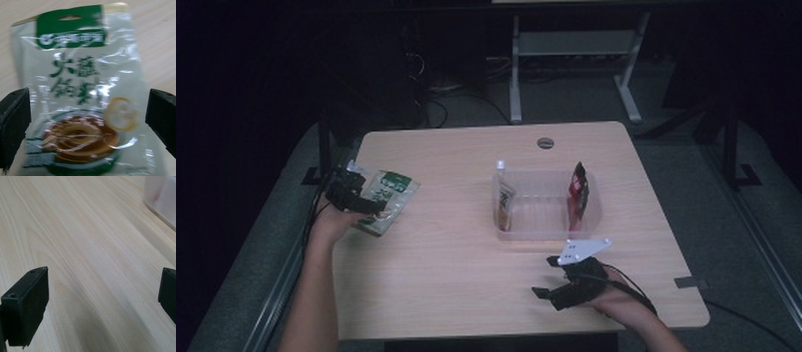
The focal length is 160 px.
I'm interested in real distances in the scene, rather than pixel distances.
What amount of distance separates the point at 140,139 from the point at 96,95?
0.169 feet

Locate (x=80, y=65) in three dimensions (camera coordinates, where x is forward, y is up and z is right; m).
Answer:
(0.154, 0.022, -0.008)

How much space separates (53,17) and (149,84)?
12.1cm

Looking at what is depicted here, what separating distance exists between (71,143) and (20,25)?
0.456ft

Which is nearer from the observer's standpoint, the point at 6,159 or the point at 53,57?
the point at 6,159

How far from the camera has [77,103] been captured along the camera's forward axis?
5.46 inches

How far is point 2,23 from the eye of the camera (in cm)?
18.3

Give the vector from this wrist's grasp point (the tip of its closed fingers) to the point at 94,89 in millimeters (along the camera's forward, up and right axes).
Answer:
(32, 6, 6)

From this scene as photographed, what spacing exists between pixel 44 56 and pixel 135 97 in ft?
0.314

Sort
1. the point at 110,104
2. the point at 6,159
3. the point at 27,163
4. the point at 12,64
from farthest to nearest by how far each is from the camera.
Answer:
1. the point at 12,64
2. the point at 110,104
3. the point at 27,163
4. the point at 6,159

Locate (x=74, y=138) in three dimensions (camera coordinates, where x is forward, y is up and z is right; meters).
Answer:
(0.127, -0.040, -0.011)

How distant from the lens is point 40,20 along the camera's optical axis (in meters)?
0.170

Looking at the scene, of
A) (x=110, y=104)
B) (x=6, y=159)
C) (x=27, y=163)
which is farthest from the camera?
(x=110, y=104)

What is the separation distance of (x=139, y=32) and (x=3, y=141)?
160 millimetres

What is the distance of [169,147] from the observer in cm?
8.4

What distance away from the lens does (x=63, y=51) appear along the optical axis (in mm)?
159

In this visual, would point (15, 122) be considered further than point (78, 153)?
No

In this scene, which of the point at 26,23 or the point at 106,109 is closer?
the point at 106,109

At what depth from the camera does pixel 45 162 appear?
0.396 feet

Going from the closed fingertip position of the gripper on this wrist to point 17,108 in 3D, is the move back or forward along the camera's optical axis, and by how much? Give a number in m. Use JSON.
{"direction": "back", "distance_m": 0.037}

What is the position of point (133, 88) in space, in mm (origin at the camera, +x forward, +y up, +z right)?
(150, 0, 42)

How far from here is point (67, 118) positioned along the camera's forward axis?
0.132 meters

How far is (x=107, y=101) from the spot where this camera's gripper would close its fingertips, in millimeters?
34

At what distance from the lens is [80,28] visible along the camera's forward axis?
168 millimetres

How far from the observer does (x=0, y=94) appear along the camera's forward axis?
0.155m

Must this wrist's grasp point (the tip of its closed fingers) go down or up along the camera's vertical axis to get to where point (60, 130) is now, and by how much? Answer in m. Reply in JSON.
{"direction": "down", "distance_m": 0.027}

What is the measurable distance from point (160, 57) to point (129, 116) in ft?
0.223
